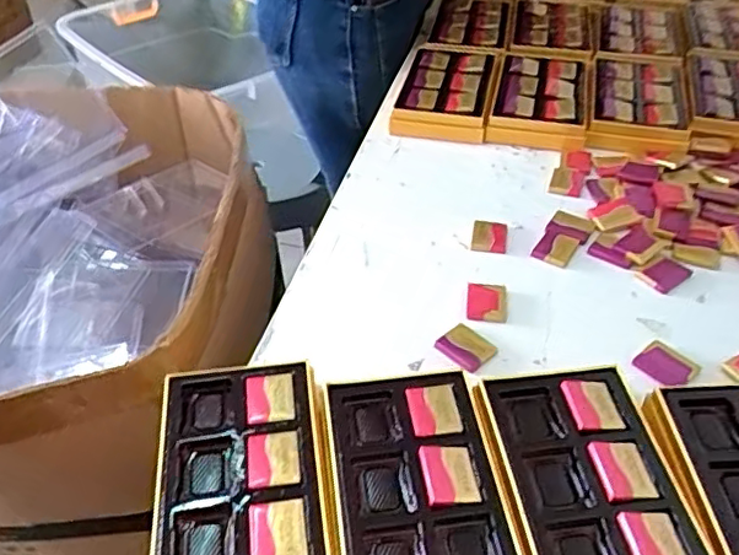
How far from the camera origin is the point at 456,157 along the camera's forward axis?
0.775 metres

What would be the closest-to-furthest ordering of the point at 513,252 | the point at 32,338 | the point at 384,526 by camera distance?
the point at 384,526, the point at 513,252, the point at 32,338

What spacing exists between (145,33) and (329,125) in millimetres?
1594

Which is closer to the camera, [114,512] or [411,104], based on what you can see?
[114,512]

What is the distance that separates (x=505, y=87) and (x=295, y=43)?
320 mm

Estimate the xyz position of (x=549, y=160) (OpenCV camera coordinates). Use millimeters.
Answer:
(193, -126, 758)

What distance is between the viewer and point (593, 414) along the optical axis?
1.538 feet

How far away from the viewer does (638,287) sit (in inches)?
23.87

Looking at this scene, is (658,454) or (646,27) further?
(646,27)

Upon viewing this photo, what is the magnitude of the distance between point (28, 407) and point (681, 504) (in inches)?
18.78

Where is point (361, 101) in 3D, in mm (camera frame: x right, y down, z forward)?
(-11, -247, 990)

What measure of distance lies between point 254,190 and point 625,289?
1.781 feet

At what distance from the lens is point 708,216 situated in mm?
671

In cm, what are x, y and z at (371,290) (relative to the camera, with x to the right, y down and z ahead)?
(0.2, 1.1, 62.5)

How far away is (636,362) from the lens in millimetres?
542

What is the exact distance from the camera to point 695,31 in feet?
3.002

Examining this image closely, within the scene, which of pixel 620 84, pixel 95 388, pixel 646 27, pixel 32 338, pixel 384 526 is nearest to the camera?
pixel 384 526

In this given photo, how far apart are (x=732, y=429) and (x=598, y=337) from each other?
0.400 feet

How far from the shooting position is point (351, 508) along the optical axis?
429 millimetres

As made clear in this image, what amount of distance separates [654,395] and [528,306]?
13.7 cm

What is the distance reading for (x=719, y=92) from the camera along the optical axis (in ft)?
2.641

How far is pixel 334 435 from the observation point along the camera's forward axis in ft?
1.523

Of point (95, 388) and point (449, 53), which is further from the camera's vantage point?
point (449, 53)
